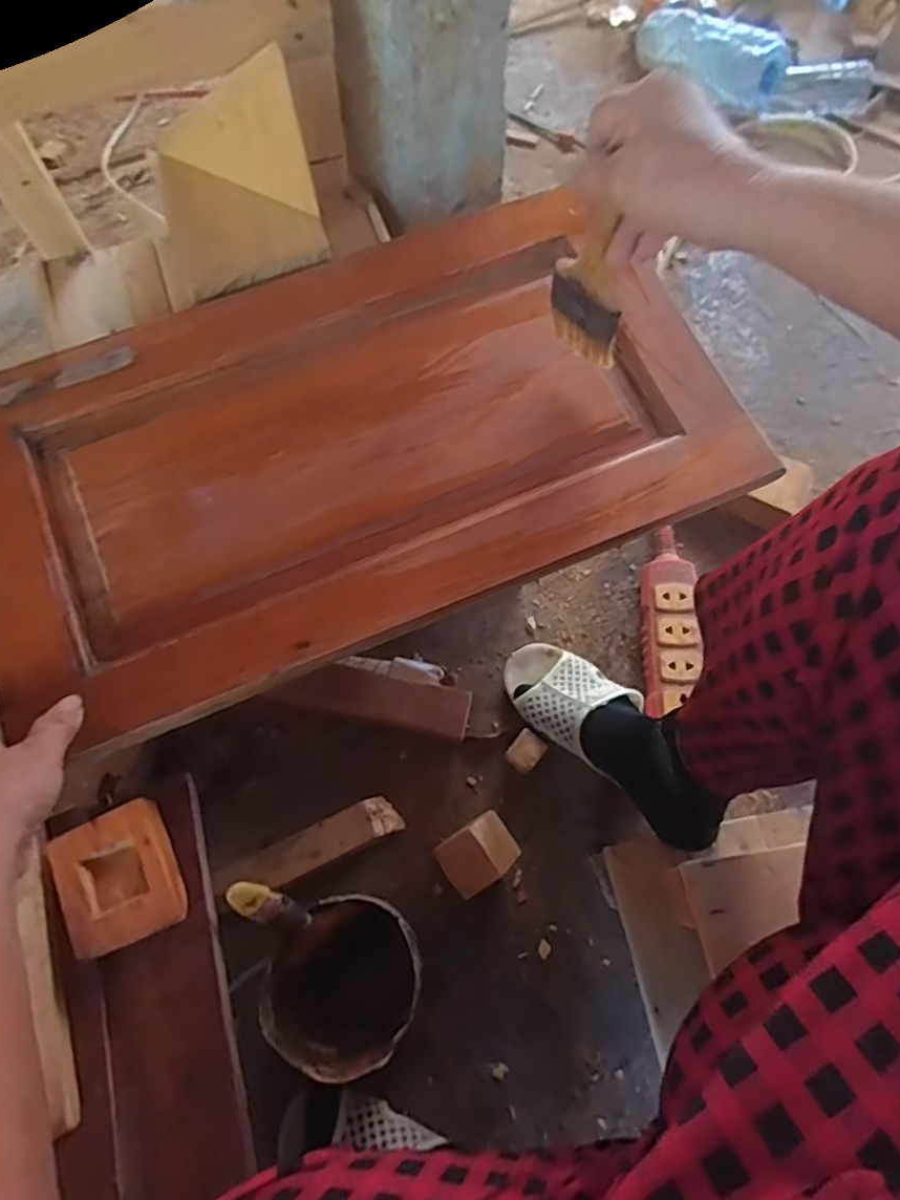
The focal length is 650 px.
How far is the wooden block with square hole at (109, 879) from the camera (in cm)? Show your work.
Endpoints: (95, 817), (137, 942)
True size ≈ 8.6 cm
Apparent size = √((137 - 95)² + (942 - 817)²) = 132 px
Depth = focal length · true size / apparent size = 650 · 8.6 / 132 = 42.3 cm
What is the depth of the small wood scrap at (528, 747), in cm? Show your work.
Endpoints: (537, 736), (513, 768)
True size ≈ 3.9 cm
Apparent size = √((537 - 513)² + (768 - 736)²) = 40 px
Depth = focal length · true size / apparent size = 650 · 3.9 / 40 = 63.4 cm
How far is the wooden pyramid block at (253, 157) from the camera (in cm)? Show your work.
Endpoints: (219, 80), (266, 280)
True size ≈ 16.7 cm
Apparent size = √((266 - 219)² + (280 - 80)²) = 205 px
Depth = focal length · true size / apparent size = 650 · 16.7 / 205 = 53.0 cm
